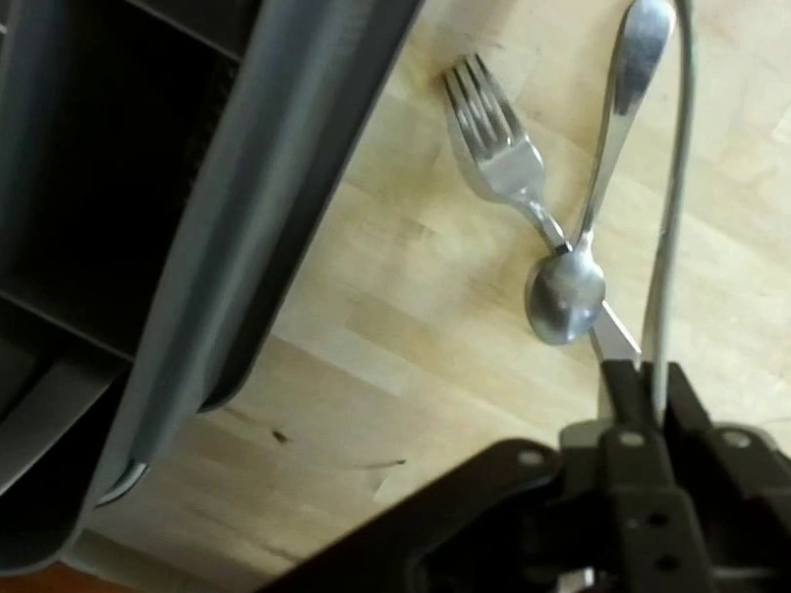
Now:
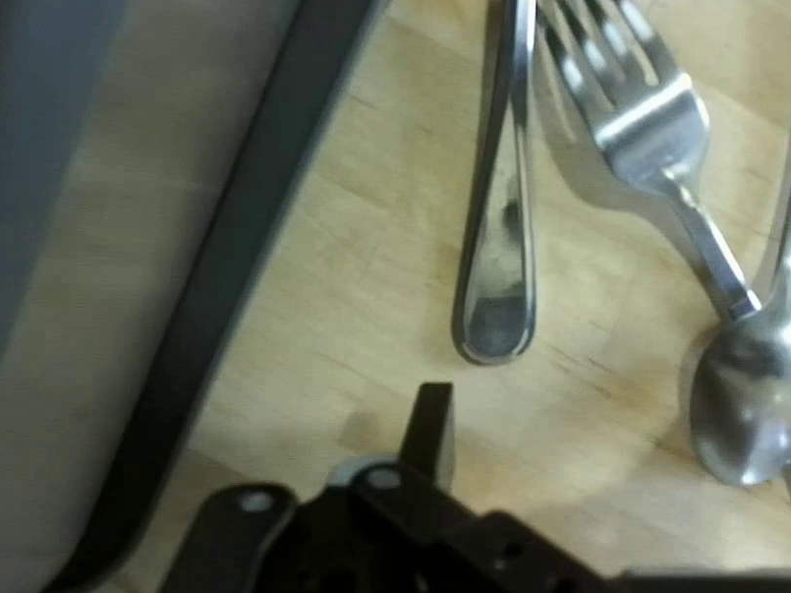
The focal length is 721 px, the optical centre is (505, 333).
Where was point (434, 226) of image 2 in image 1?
[398, 205]
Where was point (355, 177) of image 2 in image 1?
[350, 174]
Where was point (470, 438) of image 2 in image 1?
[420, 324]
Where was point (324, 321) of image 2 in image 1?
[333, 256]
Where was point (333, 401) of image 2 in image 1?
[339, 301]
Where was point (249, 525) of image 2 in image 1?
on the gripper
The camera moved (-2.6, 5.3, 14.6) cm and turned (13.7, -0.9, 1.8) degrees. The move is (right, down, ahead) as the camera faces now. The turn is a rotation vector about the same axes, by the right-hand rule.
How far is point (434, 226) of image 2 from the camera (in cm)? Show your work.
Same point in image 1: (398, 205)
Lens distortion: small
Without the rotation = (398, 205) rotated by (-13.7, 0.9, -1.8) degrees = (410, 382)
Parallax in y = 382 - 226 = 156 px
Pixels from centre = 382 - 333 = 49 px
Depth = (focal length * move down - pixels from centre * move ahead) / parallax = (721 * 5.3 - 49 * 14.6) / 156 = (3821.3 - 715.4) / 156 = 3105.9 / 156 = 19.9 cm
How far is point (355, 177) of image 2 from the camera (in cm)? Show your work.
Same point in image 1: (350, 174)
Lens distortion: small
Without the rotation = (350, 174) rotated by (-13.7, 0.9, -1.8) degrees = (363, 354)
Parallax in y = 354 - 177 = 177 px
Pixels from centre = 354 - 333 = 21 px
Depth = (focal length * move down - pixels from centre * move ahead) / parallax = (721 * 5.3 - 21 * 14.6) / 177 = (3821.3 - 306.6) / 177 = 3514.7 / 177 = 19.9 cm
